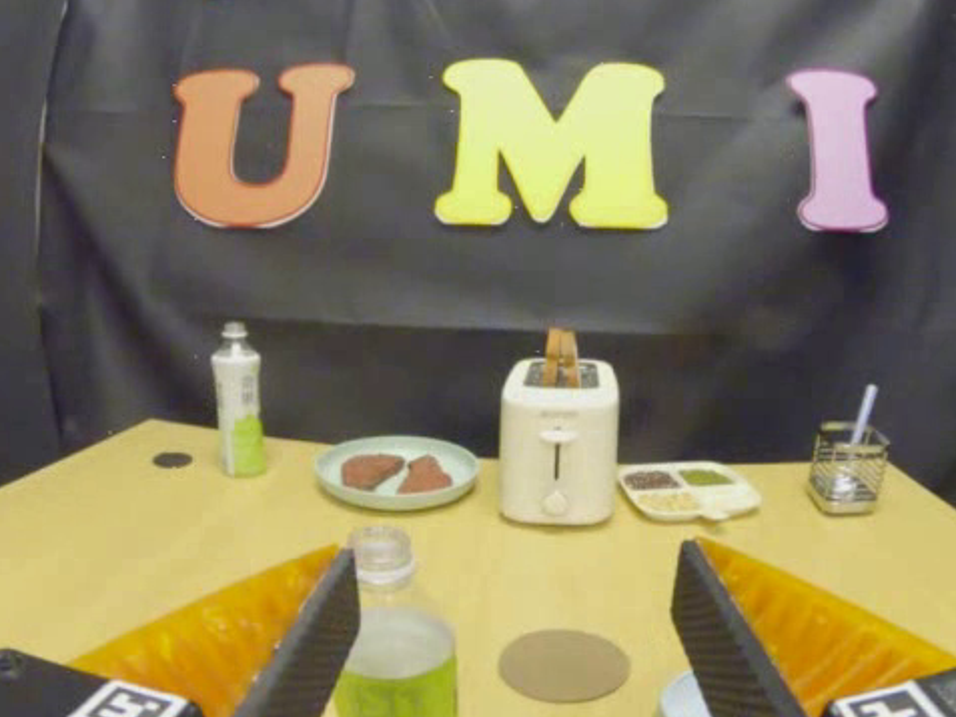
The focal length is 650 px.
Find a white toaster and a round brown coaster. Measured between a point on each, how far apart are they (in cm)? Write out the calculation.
White toaster: pixel (558, 413), depth: about 63.5 cm
Round brown coaster: pixel (558, 663), depth: about 39.8 cm
Gap in the image plane: about 17.5 cm
Depth gap = 63.5 - 39.8 = 23.7 cm
Total distance = sqrt(gap in the image plane^2 + depth gap^2) = sqrt(17.5^2 + 23.7^2) = 29.5 cm
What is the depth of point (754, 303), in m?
0.906
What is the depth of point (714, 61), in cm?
91.9
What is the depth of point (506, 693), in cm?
36.1
